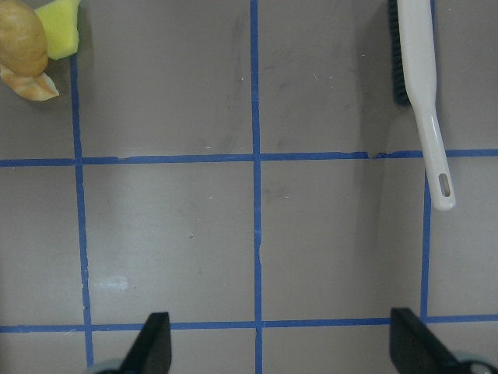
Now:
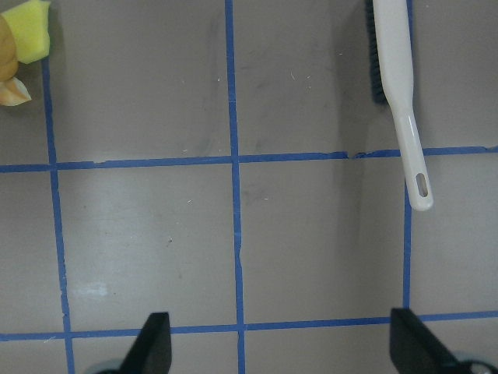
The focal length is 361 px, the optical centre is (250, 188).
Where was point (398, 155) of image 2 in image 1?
[418, 156]
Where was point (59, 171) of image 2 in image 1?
[84, 166]
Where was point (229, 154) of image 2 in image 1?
[250, 152]
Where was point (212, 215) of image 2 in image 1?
[233, 212]
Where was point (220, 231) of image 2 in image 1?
[240, 227]
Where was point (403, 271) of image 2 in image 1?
[421, 272]
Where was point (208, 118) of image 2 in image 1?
[231, 116]
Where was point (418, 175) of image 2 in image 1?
[440, 176]
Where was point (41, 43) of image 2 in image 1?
[71, 40]
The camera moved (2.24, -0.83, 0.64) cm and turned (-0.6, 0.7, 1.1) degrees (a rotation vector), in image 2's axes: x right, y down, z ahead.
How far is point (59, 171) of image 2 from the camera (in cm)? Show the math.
Same point in image 1: (84, 166)
Lens distortion: small
Corrected for the turn = (84, 166) rotated by (0.6, -0.7, -1.1) degrees = (78, 165)
Parallax in x = 78 - 59 = 19 px
Pixels from centre = 78 - 250 = -172 px
Depth = (focal length · move right - pixels from centre · move ahead) / parallax = (361 · 2.24 - (-172) · 0.64) / 19 = (808.64 - (-110.08)) / 19 = 918.72 / 19 = 48.4 cm
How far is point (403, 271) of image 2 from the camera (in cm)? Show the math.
Same point in image 1: (421, 272)
Lens distortion: small
Corrected for the turn = (421, 272) rotated by (0.6, -0.7, -1.1) degrees = (417, 264)
Parallax in x = 417 - 403 = 14 px
Pixels from centre = 417 - 250 = 167 px
Depth = (focal length · move right - pixels from centre · move ahead) / parallax = (361 · 2.24 - 167 · 0.64) / 14 = (808.64 - 106.88) / 14 = 701.76 / 14 = 50.1 cm
